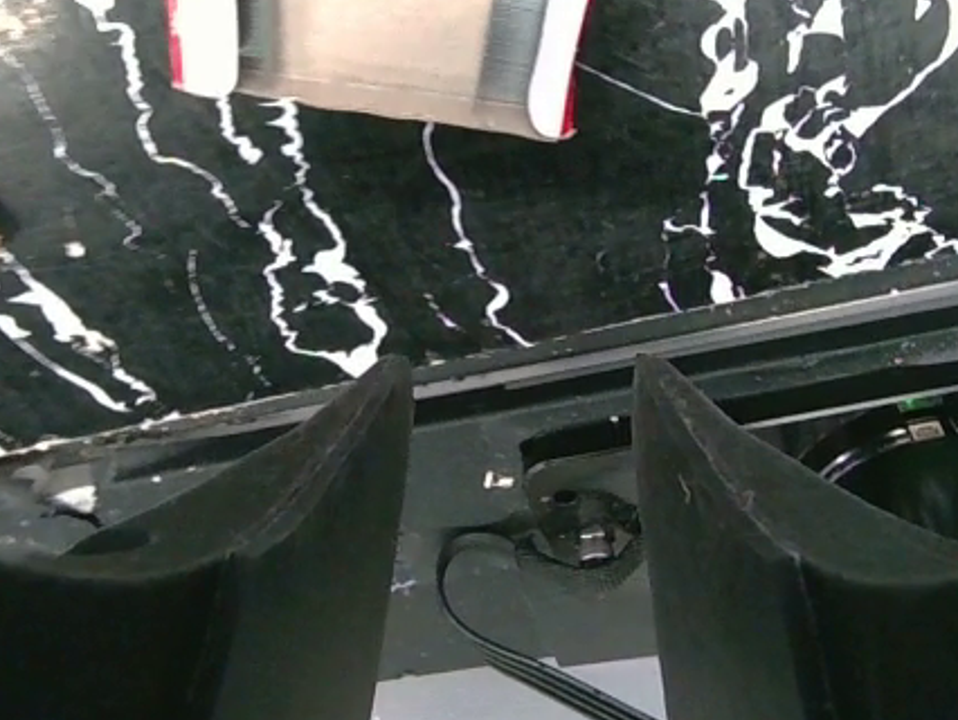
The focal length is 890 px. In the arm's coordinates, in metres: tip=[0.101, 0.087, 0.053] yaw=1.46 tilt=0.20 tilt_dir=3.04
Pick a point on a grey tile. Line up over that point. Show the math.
Grey tile: at (597, 221)
Spot straight below the gripper: (523, 230)
Offset right in the image ~ 0.015 m
Offset up in the image ~ 0.003 m
Image right, in the arm's axes = (cos(yaw), sin(yaw)) = (cos(1.46), sin(1.46)) = (0.111, 0.994)
Image up, in the arm's axes = (-sin(yaw), cos(yaw)) = (-0.994, 0.111)
Move = offset right * image right + offset up * image up = 0.015 * (0.111, 0.994) + 0.003 * (-0.994, 0.111) = (-0.001, 0.015) m
New position = tip + move = (0.101, 0.087) + (-0.001, 0.015) = (0.100, 0.102) m
Length of the move = sqrt((-0.001)**2 + 0.015**2) = 0.015 m
Lined up to begin with (within 0.02 m)? 0.015 < 0.02, so yes
